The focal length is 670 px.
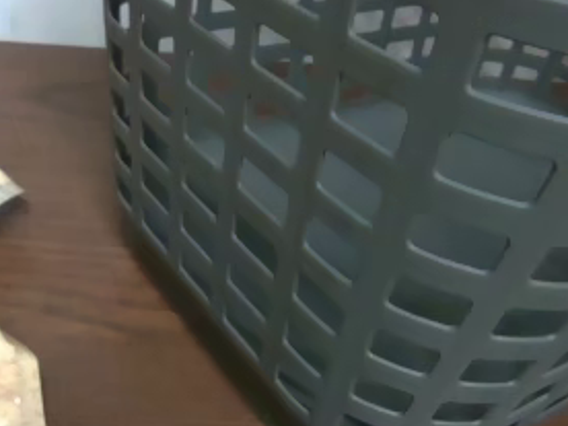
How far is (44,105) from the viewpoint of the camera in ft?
1.59

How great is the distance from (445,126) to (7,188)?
26.0cm

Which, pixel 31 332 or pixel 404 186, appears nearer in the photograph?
pixel 404 186

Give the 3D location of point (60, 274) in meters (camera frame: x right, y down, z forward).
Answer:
(-0.118, 0.032, 0.340)

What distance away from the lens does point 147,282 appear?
0.35 meters

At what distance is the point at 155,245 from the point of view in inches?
12.50

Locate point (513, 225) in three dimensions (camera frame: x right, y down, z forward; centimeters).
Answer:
(5.1, 0.3, 16.6)

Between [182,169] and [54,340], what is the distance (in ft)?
0.37

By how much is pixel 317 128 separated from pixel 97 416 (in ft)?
0.54

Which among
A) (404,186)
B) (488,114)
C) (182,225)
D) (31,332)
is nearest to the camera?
(488,114)

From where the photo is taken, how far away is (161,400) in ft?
0.95

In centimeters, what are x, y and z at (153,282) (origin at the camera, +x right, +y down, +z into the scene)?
(-7.0, 3.7, 35.1)

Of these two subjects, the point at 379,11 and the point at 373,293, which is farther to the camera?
the point at 379,11

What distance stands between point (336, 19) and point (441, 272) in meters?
0.07

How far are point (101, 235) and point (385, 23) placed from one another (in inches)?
9.07

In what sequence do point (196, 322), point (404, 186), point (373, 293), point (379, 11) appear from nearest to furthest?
point (404, 186) → point (373, 293) → point (196, 322) → point (379, 11)

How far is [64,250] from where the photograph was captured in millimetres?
356

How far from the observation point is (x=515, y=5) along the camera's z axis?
135 millimetres

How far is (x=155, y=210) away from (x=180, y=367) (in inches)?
2.95

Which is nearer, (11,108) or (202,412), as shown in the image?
(202,412)

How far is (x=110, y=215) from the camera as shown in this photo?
0.39 meters

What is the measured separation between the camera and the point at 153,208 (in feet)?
0.98

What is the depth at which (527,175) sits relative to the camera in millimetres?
475
